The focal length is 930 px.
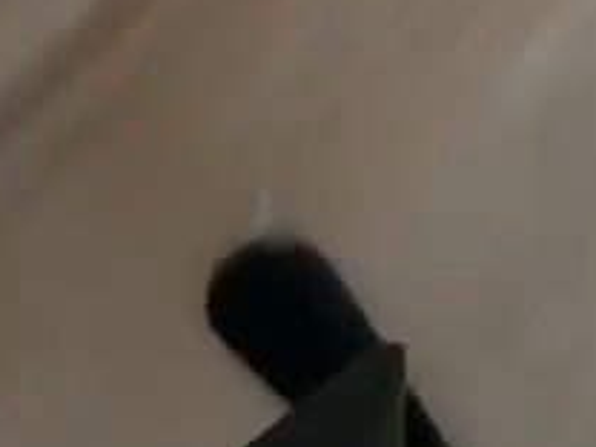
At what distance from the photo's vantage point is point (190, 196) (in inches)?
4.75

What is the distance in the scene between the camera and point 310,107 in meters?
0.12

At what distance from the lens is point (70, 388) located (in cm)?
12.0

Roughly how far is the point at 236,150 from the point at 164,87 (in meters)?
0.01

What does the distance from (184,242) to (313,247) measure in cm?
1.6

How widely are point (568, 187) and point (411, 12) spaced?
3.2 cm

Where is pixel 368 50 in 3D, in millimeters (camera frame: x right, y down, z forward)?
(10, -23, 122)

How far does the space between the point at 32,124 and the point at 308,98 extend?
1.32 inches

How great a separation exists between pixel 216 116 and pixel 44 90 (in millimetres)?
20

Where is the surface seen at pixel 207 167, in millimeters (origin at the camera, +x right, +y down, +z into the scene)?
(-11, -7, 121)

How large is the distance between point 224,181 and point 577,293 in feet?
0.17

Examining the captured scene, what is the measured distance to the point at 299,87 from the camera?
0.12 meters

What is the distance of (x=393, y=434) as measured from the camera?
0.09 m

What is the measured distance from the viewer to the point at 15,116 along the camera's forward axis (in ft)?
0.39

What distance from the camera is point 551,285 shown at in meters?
0.13

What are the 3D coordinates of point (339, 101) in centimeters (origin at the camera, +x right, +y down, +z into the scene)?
(0.6, -1.6, 12.2)

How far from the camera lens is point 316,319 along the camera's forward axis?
123 millimetres

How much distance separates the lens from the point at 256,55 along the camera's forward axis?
121 millimetres
